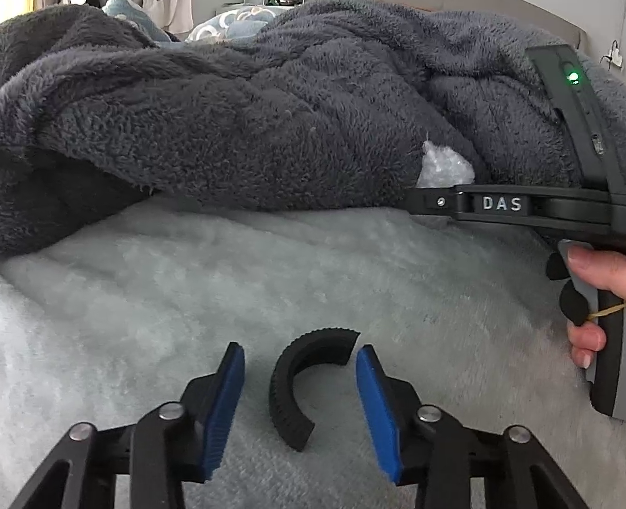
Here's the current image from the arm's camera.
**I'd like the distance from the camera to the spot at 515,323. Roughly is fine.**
Around 16 cm

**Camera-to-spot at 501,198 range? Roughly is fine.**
Around 14 cm

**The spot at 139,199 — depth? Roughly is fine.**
Around 21 cm

